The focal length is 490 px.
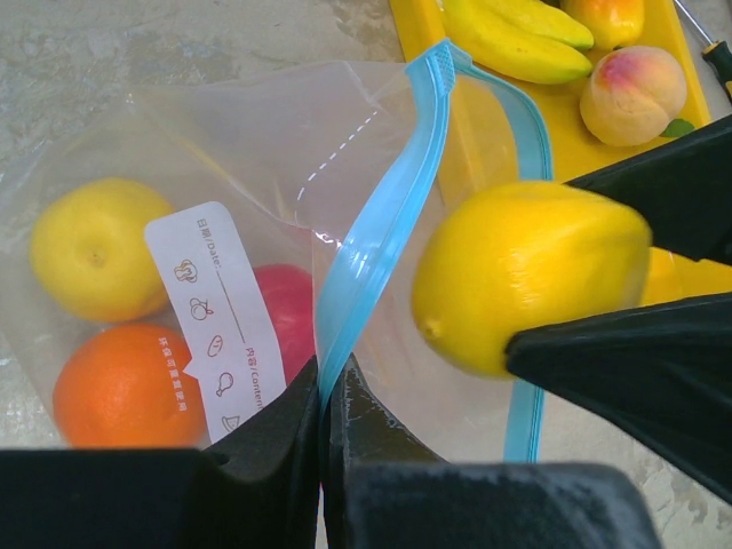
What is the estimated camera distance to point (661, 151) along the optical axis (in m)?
0.160

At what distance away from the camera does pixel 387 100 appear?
0.377 metres

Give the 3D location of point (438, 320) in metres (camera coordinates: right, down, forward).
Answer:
(0.020, 0.013, 0.138)

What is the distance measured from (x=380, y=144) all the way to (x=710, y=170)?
0.244 metres

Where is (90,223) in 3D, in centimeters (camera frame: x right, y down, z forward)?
(-12.8, -2.4, 22.5)

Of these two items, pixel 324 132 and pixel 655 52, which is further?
pixel 655 52

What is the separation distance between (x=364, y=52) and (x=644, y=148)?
0.889ft

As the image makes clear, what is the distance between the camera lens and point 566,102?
16.95 inches

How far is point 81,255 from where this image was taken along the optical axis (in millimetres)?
223

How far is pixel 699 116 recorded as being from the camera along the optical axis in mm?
403

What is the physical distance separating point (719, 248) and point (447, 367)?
211mm

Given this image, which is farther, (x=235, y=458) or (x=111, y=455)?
(x=235, y=458)

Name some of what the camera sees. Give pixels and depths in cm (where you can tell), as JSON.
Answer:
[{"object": "yellow rectangular tray", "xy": [416, 21]}, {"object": "plump yellow toy lemon", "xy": [531, 275], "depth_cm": 12.9}, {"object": "peach", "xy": [631, 94], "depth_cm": 37.5}, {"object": "yellow bananas", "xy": [514, 29], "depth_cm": 38.8}, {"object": "clear floppy zip-top bag", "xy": [245, 149]}]

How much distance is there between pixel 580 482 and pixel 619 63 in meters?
0.424

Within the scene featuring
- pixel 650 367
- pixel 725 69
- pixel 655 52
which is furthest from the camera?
pixel 725 69

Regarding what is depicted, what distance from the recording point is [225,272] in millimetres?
172

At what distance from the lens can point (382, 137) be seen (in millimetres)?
370

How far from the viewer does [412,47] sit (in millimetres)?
364
